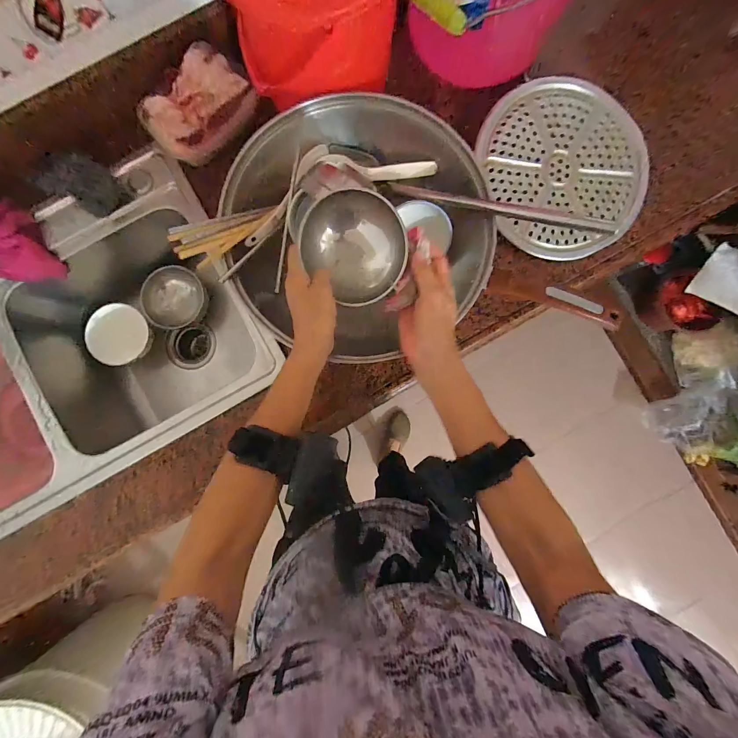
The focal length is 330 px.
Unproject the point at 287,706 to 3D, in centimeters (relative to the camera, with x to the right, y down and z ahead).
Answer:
(-4.4, 18.1, 17.7)

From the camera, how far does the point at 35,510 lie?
492 millimetres

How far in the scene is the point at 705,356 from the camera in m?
0.984

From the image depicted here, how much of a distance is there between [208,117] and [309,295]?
0.345 meters

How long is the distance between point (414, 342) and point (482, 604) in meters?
0.285

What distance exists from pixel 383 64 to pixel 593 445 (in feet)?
5.015

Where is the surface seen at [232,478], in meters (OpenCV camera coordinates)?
(-0.125, 0.101, 0.303)

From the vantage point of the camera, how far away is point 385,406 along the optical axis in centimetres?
123.4

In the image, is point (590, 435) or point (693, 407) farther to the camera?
point (590, 435)

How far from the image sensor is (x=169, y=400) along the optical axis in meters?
0.686

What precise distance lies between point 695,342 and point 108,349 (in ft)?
4.998

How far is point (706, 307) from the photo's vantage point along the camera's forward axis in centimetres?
95.1

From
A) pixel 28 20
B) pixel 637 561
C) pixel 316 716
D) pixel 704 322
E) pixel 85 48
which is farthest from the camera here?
pixel 637 561

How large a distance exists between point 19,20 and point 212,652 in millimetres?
678

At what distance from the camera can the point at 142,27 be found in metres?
0.437

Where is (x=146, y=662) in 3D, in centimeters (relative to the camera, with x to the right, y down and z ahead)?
(-13.2, 17.4, 19.6)

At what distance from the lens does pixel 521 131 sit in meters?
0.496

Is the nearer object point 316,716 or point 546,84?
point 316,716

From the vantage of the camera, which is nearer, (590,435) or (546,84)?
(546,84)

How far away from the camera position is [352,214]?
35.5 cm

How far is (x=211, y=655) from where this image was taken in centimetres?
21.3

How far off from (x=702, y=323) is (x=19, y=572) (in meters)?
1.641

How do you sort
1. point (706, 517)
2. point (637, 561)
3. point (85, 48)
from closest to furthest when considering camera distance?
point (85, 48), point (706, 517), point (637, 561)
